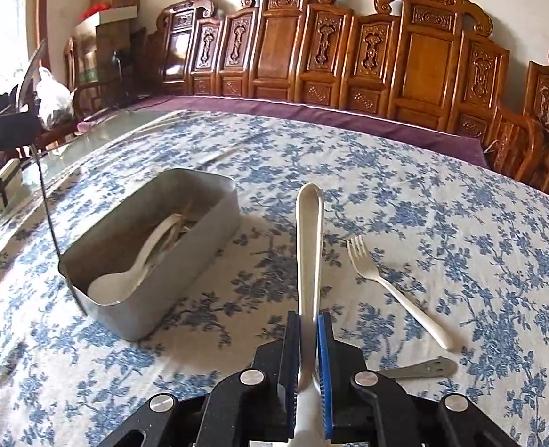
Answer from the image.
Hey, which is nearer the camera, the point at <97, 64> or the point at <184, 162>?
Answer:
The point at <184, 162>
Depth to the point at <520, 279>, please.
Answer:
259 mm
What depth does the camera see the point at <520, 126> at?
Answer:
568 mm
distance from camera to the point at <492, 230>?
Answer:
337 mm
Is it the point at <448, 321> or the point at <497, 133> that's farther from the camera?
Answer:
The point at <497, 133>
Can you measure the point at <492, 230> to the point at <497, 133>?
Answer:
774 mm
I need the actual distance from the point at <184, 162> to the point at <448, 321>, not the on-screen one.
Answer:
479 mm
